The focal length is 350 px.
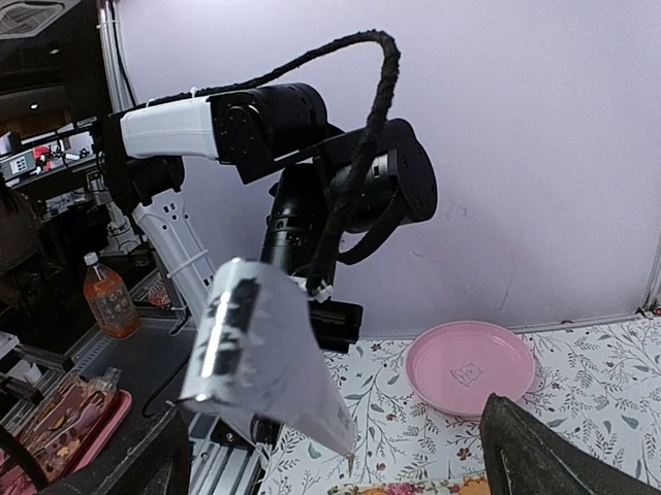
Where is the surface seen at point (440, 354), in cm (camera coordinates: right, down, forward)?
(17.4, 17.4, 52.8)

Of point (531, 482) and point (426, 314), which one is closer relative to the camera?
point (531, 482)

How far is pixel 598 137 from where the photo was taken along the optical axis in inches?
17.44

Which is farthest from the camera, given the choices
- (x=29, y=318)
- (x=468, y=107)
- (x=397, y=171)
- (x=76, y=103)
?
(x=29, y=318)

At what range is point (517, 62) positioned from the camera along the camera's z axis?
42.7 centimetres

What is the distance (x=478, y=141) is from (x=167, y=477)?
1.798ft

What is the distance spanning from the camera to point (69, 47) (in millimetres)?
533

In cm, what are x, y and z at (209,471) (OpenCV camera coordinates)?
(-16.2, 30.0, 38.1)

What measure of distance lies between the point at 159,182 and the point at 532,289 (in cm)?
63.1

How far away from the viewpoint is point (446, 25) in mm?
426

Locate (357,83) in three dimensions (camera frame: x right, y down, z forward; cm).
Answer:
(3.9, -24.5, 49.1)

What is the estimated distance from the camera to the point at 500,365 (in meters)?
0.476

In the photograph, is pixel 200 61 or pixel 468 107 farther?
pixel 200 61

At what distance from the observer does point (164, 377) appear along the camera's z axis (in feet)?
1.845

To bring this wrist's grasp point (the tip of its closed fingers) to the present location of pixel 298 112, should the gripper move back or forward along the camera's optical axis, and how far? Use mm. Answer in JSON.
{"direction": "forward", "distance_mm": 148}

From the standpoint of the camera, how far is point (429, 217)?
0.725 feet

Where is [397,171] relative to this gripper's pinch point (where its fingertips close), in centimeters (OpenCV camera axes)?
(3.6, -9.5, 10.4)

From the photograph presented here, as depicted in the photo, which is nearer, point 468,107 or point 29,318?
point 468,107

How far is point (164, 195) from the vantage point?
0.394 metres

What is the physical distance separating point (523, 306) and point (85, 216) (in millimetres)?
3769

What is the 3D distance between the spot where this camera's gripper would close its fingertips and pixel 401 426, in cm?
39.2

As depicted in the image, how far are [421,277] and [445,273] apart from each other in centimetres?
4.4

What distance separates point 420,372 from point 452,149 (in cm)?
34.8

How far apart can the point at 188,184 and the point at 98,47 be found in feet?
1.179

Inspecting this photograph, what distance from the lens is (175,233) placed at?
0.394 metres

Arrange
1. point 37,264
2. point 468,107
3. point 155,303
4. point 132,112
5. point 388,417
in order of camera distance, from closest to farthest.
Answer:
1. point 132,112
2. point 388,417
3. point 468,107
4. point 155,303
5. point 37,264

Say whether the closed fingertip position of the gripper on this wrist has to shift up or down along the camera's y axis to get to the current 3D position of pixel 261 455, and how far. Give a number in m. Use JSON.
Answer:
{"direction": "down", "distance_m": 0.226}
